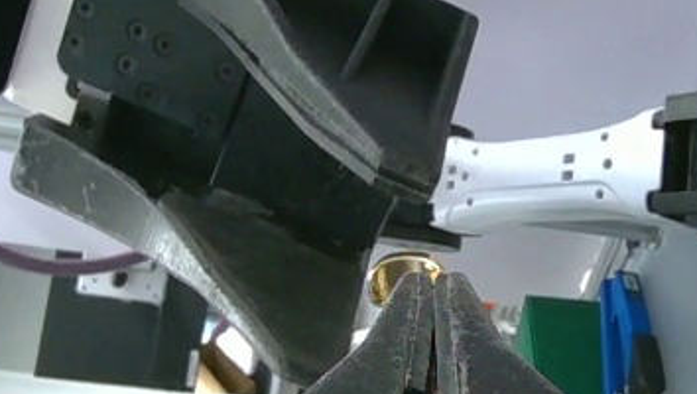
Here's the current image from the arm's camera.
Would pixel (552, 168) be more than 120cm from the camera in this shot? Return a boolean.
false
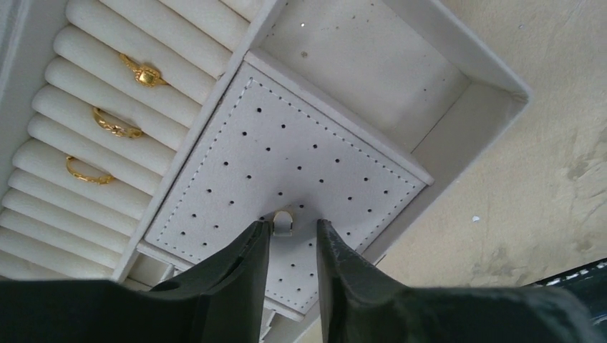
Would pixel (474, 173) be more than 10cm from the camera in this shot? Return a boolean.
true
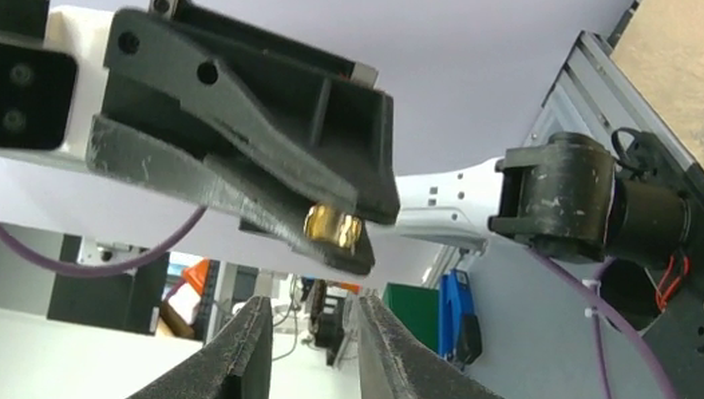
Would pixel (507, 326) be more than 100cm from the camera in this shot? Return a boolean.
false
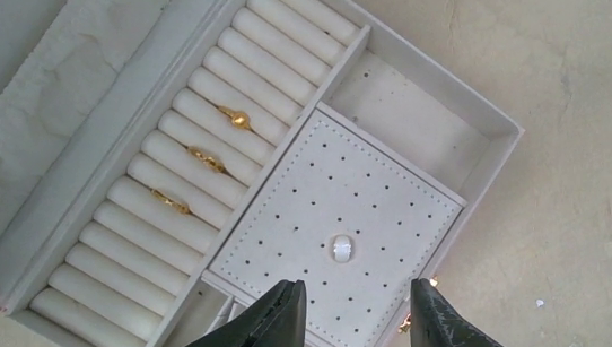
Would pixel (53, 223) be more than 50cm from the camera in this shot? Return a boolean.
false
